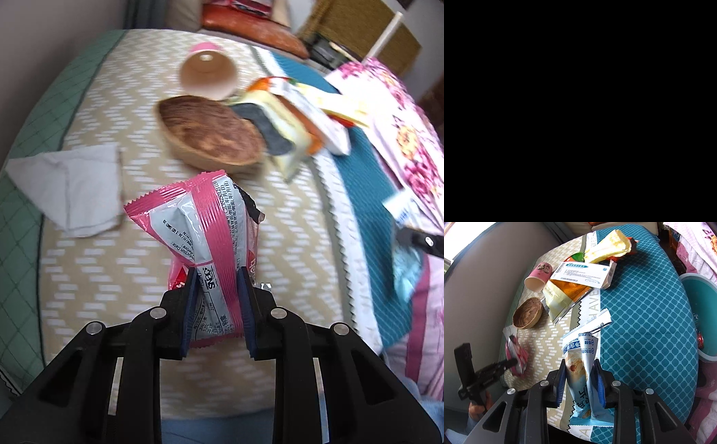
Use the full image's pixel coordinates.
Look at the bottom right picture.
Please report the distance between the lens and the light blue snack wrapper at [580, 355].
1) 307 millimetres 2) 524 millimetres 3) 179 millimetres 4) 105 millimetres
4

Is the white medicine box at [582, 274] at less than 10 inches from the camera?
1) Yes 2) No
1

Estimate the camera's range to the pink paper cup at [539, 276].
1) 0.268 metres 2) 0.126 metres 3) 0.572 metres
1

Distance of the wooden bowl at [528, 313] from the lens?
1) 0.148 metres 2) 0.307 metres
2

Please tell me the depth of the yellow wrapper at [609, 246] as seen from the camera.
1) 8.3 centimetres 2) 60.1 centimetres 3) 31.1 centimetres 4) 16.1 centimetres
4

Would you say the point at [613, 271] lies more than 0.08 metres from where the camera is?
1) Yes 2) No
1

